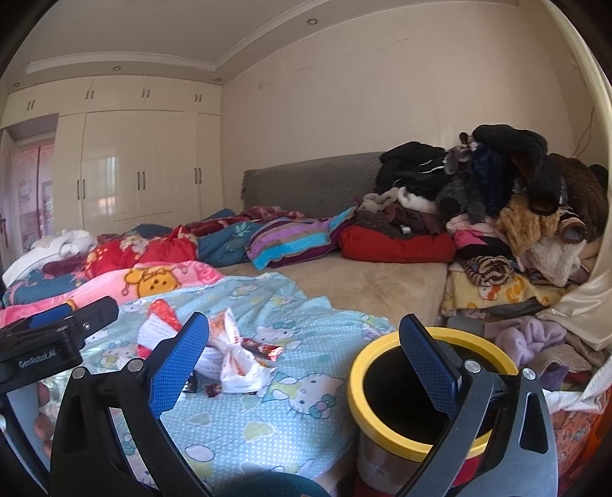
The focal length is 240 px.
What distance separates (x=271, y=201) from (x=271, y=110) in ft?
3.78

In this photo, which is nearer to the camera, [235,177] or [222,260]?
[222,260]

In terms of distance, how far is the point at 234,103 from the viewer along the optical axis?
8.871 feet

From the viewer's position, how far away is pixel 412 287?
67.1 centimetres

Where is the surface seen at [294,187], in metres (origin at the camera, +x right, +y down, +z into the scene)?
(-0.084, -0.560, 2.035)

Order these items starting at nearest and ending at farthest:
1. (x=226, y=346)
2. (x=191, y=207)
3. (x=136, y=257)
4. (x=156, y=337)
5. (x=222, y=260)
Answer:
1. (x=156, y=337)
2. (x=226, y=346)
3. (x=136, y=257)
4. (x=222, y=260)
5. (x=191, y=207)

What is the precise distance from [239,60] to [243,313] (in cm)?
314.9

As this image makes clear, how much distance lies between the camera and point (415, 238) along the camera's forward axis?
0.92 meters

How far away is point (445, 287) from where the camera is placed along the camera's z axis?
83.8 centimetres

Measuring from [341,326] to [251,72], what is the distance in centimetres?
327.4

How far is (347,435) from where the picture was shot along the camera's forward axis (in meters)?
0.26

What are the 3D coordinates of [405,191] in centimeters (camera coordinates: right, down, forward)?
(48.5, -28.6, 102.9)

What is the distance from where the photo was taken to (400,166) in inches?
45.10

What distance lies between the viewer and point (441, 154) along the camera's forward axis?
1.06m

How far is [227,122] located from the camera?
2.87 m

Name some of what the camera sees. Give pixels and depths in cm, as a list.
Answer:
- yellow-rimmed round bin [357, 386]: 26.6 cm

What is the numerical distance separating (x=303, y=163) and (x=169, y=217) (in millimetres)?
1831

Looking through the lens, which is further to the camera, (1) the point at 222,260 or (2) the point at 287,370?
(1) the point at 222,260
